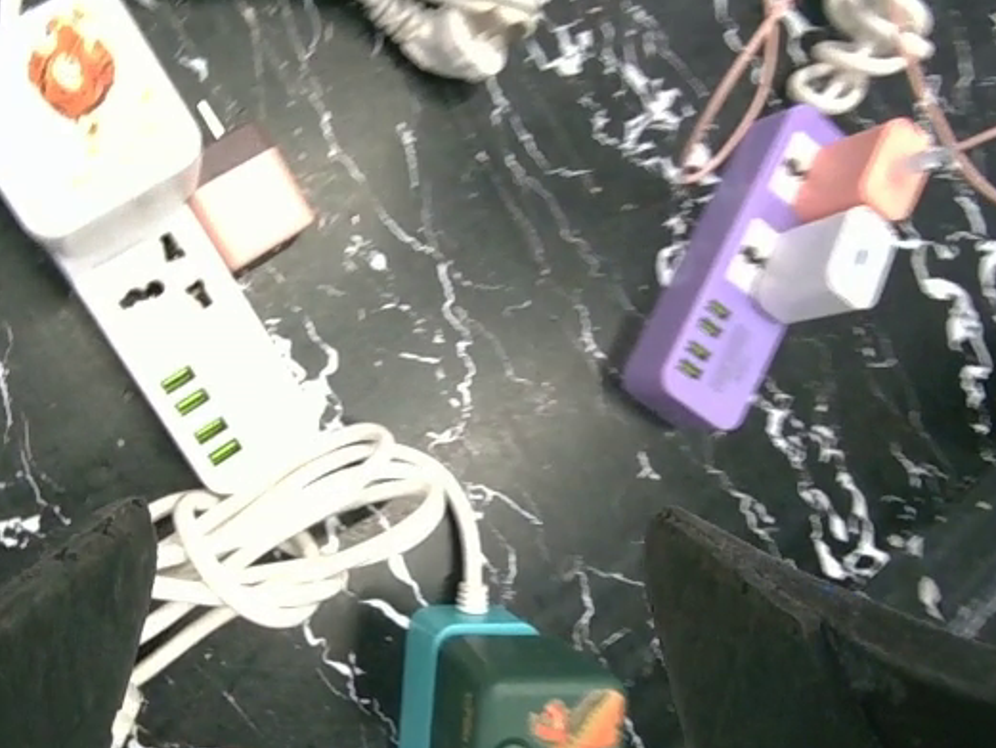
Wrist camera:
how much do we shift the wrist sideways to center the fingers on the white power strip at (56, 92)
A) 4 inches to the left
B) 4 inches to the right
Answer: A
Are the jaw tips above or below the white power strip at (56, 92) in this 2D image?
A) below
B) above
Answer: A
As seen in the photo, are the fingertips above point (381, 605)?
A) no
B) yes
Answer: B
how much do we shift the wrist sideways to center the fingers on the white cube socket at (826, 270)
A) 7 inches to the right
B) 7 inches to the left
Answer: A
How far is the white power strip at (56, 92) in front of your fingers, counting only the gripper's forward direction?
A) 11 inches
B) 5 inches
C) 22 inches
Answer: B
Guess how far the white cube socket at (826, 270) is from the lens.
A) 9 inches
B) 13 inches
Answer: B
